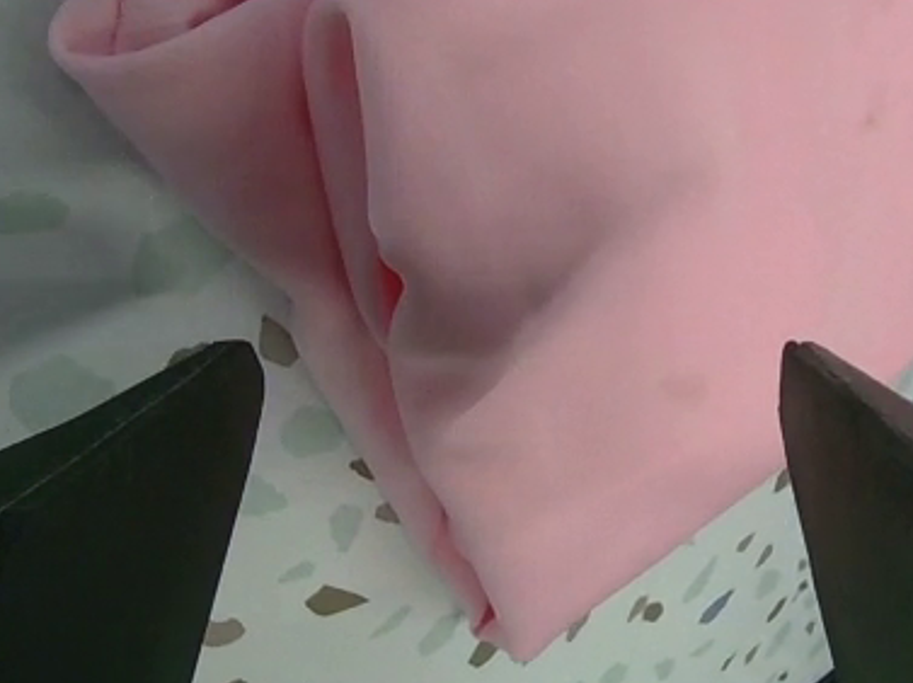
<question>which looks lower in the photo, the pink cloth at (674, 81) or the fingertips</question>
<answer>In the photo, the fingertips appear lower than the pink cloth at (674, 81).</answer>
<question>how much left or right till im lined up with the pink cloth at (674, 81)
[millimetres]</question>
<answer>Probably 28 millimetres to the right.</answer>
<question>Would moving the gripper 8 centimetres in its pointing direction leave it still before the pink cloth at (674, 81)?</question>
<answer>No.</answer>
